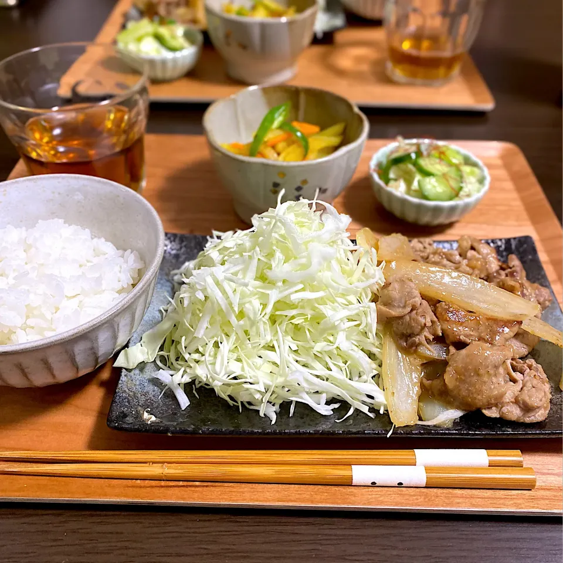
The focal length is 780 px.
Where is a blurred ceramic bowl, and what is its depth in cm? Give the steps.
Location: (277, 173)
Opposite edges: (211, 152), (365, 139)
Apparent span = √((365 − 211)² + (152 − 139)²) = 155 px
Actual span ≈ 9.5 cm
Distance from the camera = focal length × actual span ÷ apparent span = 780 × 9.5 ÷ 155 = 47.8 cm
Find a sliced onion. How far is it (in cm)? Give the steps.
Location: (464, 290)
Opposite edges: (386, 265), (536, 314)
Apparent span = √((536 − 386)² + (314 − 265)²) = 158 px
Actual span ≈ 8.2 cm
Distance from the camera = focal length × actual span ÷ apparent span = 780 × 8.2 ÷ 158 = 40.5 cm
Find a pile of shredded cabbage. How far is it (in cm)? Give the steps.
Location: (275, 316)
Opposite edges: (115, 363), (383, 281)
Apparent span = √((383 − 115)² + (363 − 281)²) = 280 px
Actual span ≈ 14.4 cm
Distance from the camera = focal length × actual span ÷ apparent span = 780 × 14.4 ÷ 280 = 40.1 cm
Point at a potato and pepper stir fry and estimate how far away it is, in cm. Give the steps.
Location: (290, 138)
Opposite edges: (221, 145), (342, 137)
Apparent span = √((342 − 221)² + (145 − 137)²) = 121 px
Actual span ≈ 7.7 cm
Distance from the camera = focal length × actual span ÷ apparent span = 780 × 7.7 ÷ 121 = 49.6 cm
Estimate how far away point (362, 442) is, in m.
0.39
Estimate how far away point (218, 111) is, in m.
0.50
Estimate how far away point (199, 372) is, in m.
0.39
